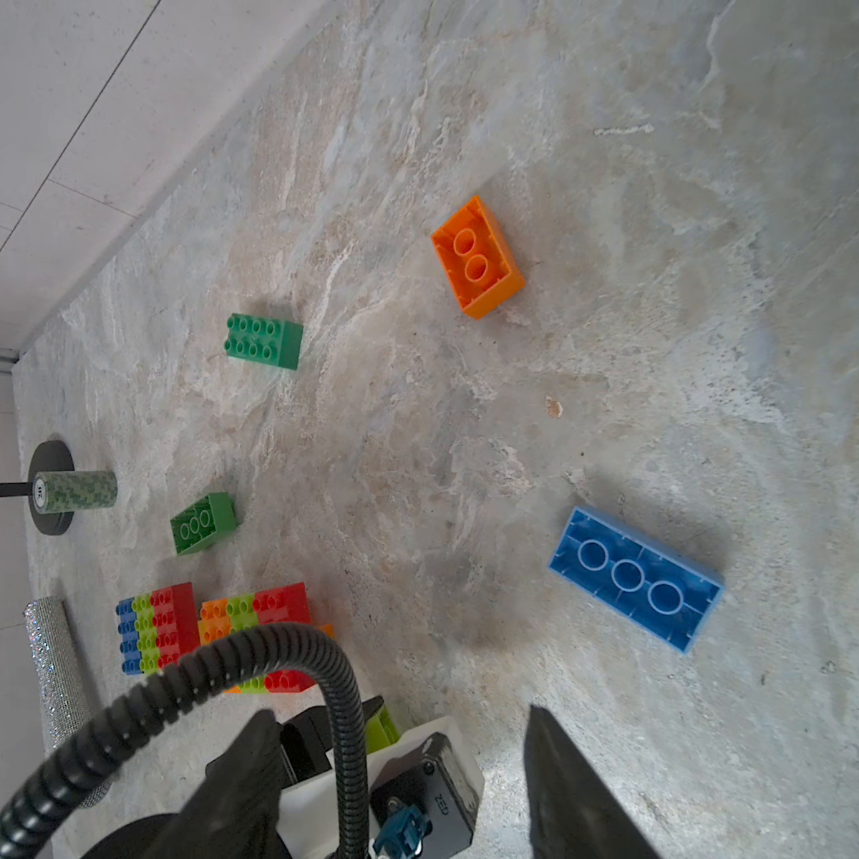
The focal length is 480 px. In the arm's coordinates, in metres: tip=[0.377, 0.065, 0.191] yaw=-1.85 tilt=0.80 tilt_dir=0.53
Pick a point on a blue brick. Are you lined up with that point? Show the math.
Blue brick: pixel (661, 588)
Spot straight below the gripper: (601, 589)
Offset right in the image ≈ 0.025 m
Offset up in the image ≈ 0.004 m
Image right, in the arm's axes = (cos(yaw), sin(yaw)) = (cos(-1.85), sin(-1.85)) = (-0.276, -0.961)
Image up, in the arm's axes = (-sin(yaw), cos(yaw)) = (0.961, -0.276)
Move = offset right × image right + offset up × image up = 0.025 × (-0.276, -0.961) + 0.004 × (0.961, -0.276) = (-0.003, -0.025) m
Target = tip + move = (0.377, 0.065) + (-0.003, -0.025) = (0.374, 0.040) m
Length of the move = √((-0.003)² + (-0.025)²) = 0.025 m
Lined up (within 0.02 m)? 0.025 ≥ 0.02, so no
